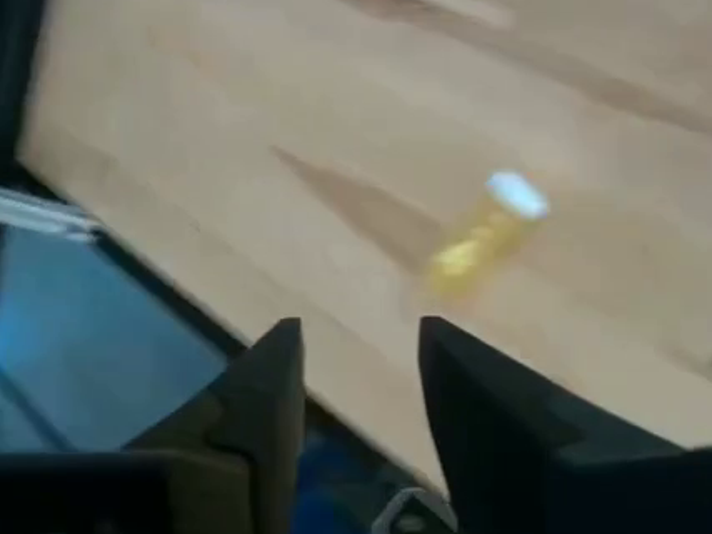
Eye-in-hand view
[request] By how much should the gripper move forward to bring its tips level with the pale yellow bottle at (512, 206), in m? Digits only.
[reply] 0.15
